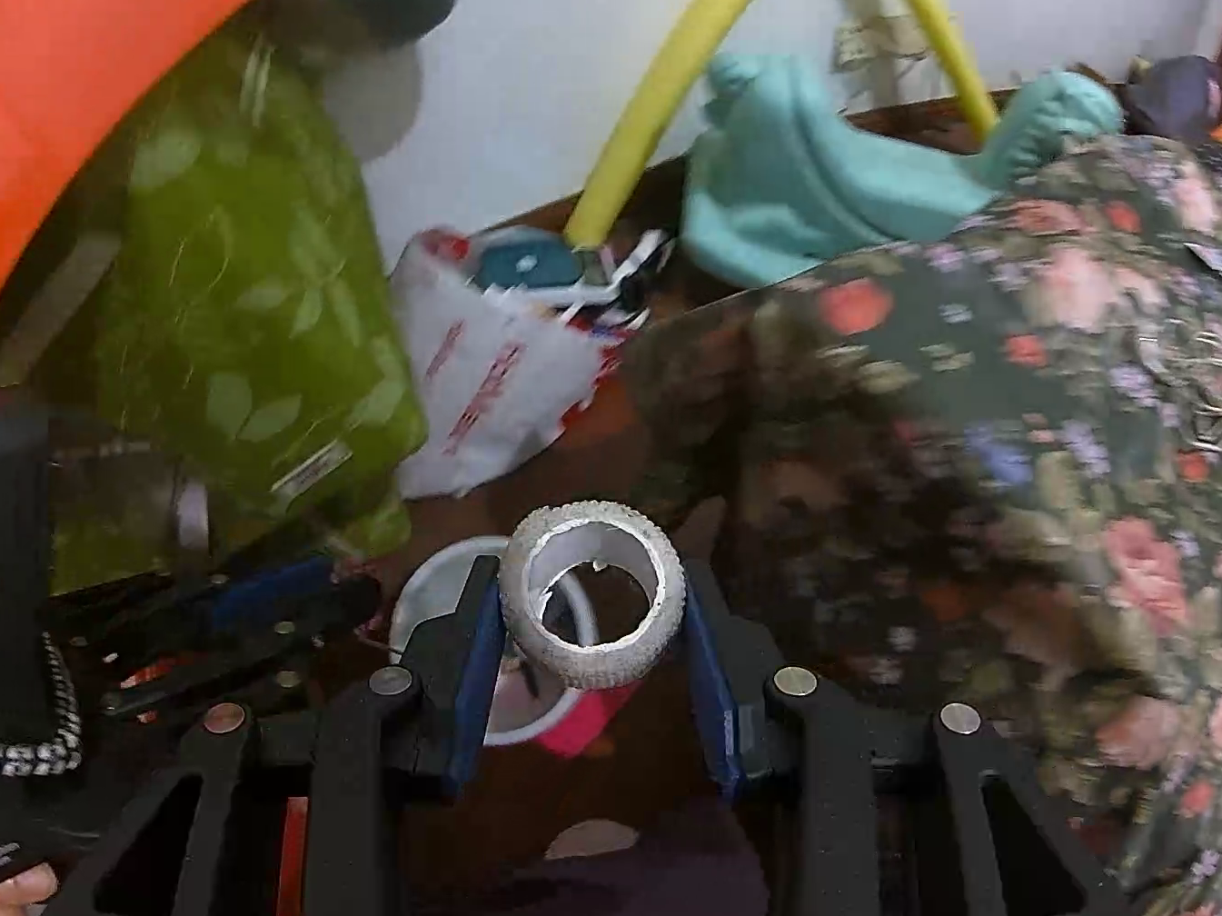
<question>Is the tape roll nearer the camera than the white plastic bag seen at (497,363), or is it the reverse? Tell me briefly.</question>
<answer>I'd say the tape roll.</answer>
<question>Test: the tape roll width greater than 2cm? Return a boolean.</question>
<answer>True</answer>
